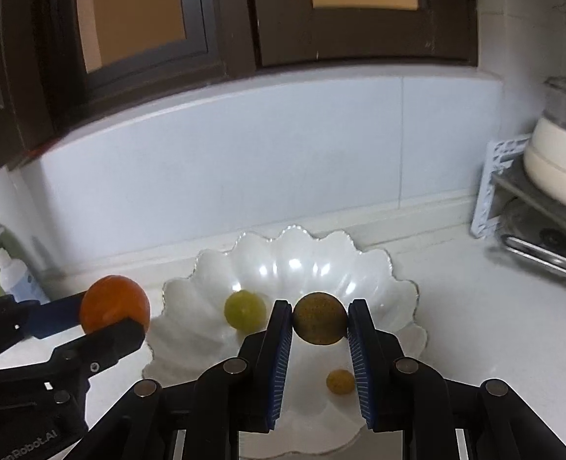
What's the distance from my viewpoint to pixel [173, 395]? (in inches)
2.9in
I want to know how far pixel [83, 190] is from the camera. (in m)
0.356m
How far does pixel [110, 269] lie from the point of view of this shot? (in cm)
42.7cm
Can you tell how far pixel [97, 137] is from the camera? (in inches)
12.6in
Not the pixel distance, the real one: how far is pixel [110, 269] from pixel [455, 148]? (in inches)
22.3in
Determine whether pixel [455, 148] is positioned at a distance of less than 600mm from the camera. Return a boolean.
true
